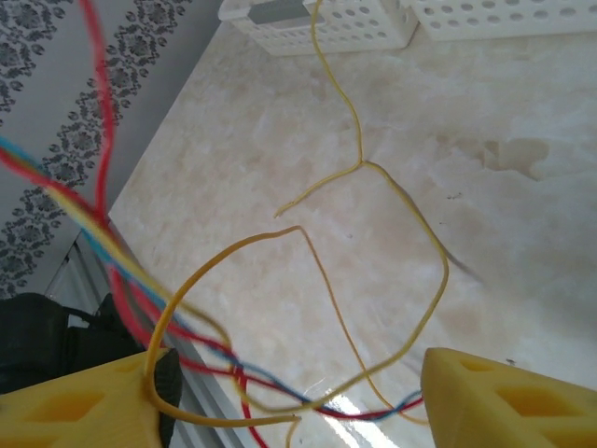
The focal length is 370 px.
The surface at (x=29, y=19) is 195 mm above the table.
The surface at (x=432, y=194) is 0 mm above the table.
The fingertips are 164 mm off the table.
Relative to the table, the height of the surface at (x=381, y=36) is 23 mm.
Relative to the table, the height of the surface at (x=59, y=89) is 129 mm.
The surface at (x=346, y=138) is 0 mm above the table.
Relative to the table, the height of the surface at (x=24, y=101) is 158 mm.
